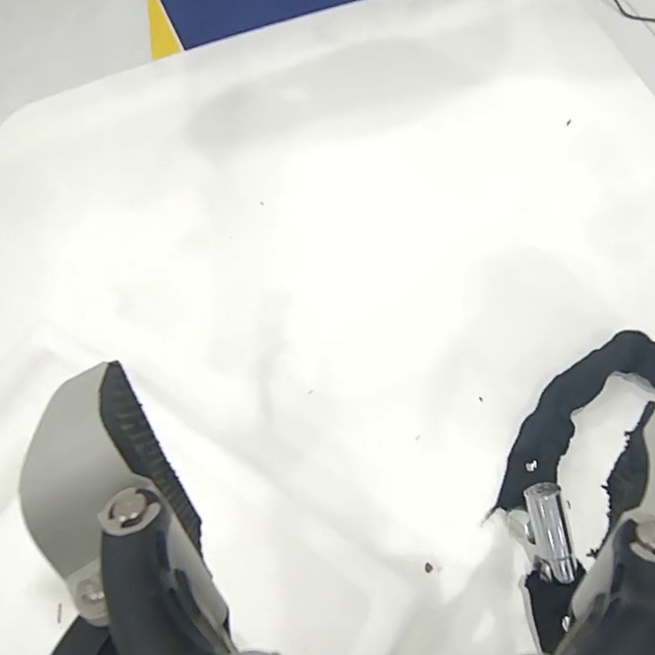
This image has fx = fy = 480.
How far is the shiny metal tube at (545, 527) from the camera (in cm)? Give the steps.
Actual size ≈ 4.9 cm
Opposite edges: (536, 485), (559, 582)
Size in the image = sqrt((559 - 536)^2 + (582 - 485)^2) = 100 px
Depth = focal length * actual size / size in the image = 480 * 4.9 / 100 = 23.5 cm
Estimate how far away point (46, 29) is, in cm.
153.3
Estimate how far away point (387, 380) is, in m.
0.318
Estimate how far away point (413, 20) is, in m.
0.456
